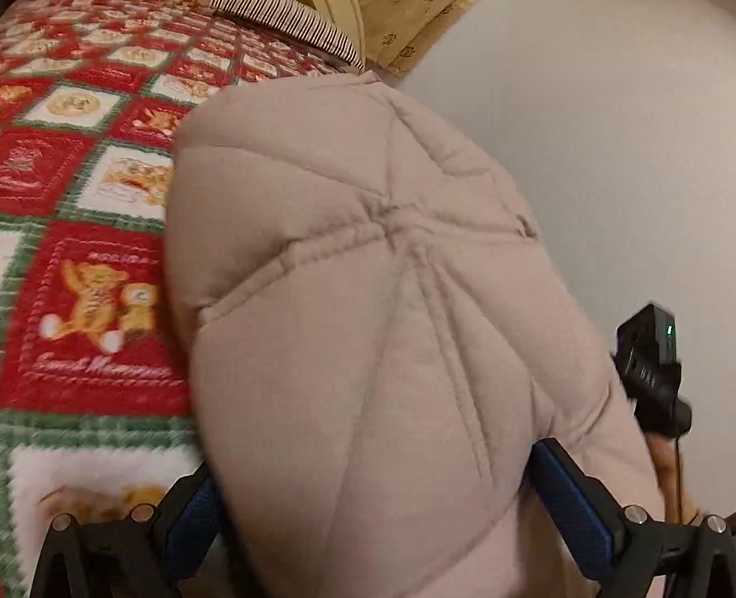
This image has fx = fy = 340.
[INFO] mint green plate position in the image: Not visible
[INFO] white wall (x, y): (631, 155)
